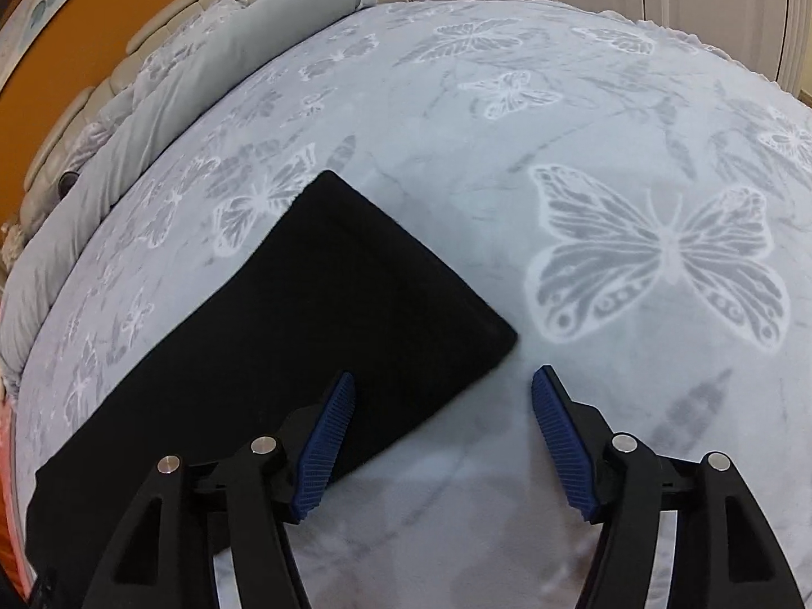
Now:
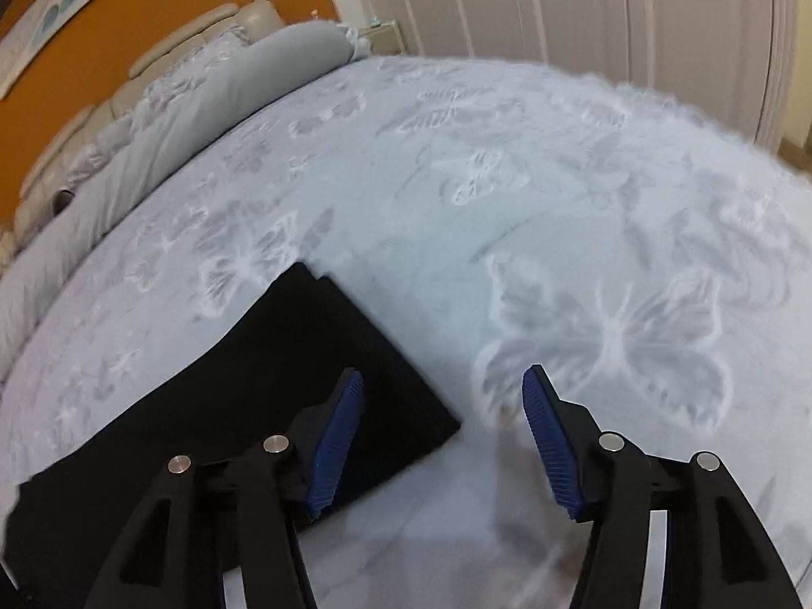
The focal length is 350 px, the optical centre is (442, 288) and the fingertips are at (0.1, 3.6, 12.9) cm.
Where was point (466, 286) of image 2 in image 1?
[509, 194]
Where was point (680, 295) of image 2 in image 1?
[730, 208]
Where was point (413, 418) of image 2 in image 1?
[452, 347]
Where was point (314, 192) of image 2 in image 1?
[333, 123]
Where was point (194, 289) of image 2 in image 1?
[207, 233]
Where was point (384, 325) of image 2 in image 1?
[422, 237]
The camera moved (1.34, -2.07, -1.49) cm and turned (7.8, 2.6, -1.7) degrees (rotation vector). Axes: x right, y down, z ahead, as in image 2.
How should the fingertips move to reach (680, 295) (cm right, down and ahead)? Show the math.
Same point in image 1: (730, 208)
Lens distortion: too large to triangulate
Depth ≈ 14.7 cm
Right of the camera ≈ 12.0 cm
Down from the camera ≈ 0.3 cm
From the fingertips = (right, down, depth) − fingertips = (12.0, 0.3, 14.7) − (0.1, 3.6, 12.9) = (11.9, -3.3, 1.8) cm
Between the fingers? no
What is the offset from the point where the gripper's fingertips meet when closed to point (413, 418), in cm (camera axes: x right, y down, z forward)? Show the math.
Same point in image 1: (452, 347)
Lens distortion: too large to triangulate
Depth ≈ 13.8 cm
Right of the camera ≈ -1.2 cm
Down from the camera ≈ 5.4 cm
From the fingertips = (right, down, depth) − fingertips = (-1.2, 5.4, 13.8) − (0.1, 3.6, 12.9) = (-1.3, 1.8, 0.9) cm
Between the fingers? no
